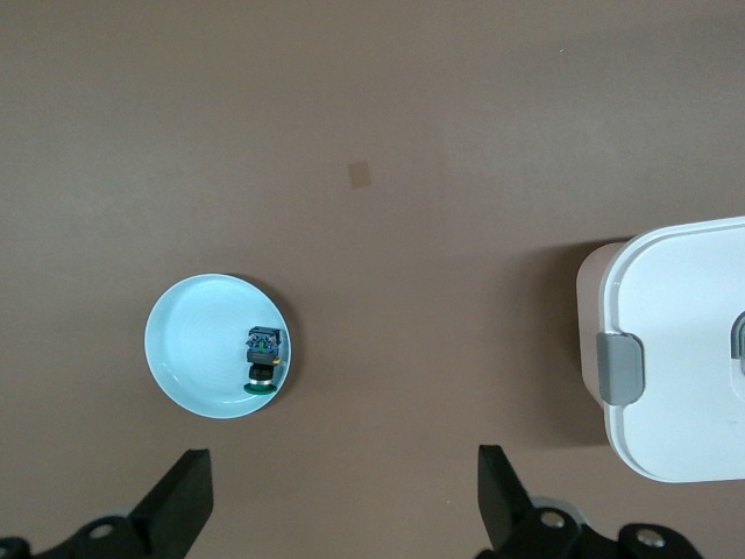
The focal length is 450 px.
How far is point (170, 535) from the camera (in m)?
0.120
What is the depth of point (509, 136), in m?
0.519
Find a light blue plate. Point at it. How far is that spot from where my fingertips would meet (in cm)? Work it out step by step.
Where the fingertips would meet: at (347, 455), depth ≈ 16.4 cm
Light blue plate: at (200, 320), depth ≈ 57.0 cm
Forward = object depth − fingertip depth = 57.0 − 16.4 = 40.6 cm
Right of the fingertips ≈ -21.2 cm
Down from the fingertips ≈ -1.6 cm
Total distance = √(forward² + right² + down²) = √(40.6² + (-21.2)² + (-1.6)²) = 45.8 cm
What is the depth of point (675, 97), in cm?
50.3
